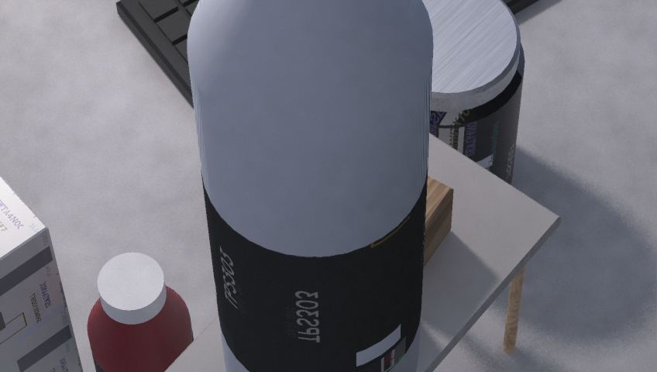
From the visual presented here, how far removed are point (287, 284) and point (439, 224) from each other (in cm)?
16.0

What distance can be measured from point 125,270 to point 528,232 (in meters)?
0.188

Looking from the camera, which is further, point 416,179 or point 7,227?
point 7,227

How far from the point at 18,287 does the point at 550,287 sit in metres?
0.289

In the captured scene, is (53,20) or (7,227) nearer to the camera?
(7,227)

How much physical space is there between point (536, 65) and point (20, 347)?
345 millimetres

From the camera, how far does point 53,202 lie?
112.4 cm

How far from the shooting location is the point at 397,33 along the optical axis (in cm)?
72.5

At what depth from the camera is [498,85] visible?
1.015 m

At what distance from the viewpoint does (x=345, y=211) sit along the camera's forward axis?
767mm

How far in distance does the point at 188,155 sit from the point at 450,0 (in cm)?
18.6

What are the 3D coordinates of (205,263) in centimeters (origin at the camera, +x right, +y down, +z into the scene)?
(-6.4, 4.1, 110.2)

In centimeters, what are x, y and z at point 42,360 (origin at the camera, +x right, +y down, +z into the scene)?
(-13.9, 8.5, 101.9)

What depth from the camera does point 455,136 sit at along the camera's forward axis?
1.029 meters

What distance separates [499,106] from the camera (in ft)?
3.365

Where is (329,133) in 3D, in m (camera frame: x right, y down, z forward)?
(0.000, -0.018, 0.725)

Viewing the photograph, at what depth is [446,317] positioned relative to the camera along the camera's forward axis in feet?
3.127

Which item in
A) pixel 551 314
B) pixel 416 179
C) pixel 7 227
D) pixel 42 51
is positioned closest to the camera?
pixel 416 179

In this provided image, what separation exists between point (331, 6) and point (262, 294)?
16.3 cm

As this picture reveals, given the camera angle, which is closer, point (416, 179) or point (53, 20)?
point (416, 179)

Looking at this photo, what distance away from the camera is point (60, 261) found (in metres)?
1.104

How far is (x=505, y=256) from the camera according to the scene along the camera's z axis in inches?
38.19

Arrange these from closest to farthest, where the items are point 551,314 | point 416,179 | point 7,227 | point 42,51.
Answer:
point 416,179 → point 7,227 → point 551,314 → point 42,51
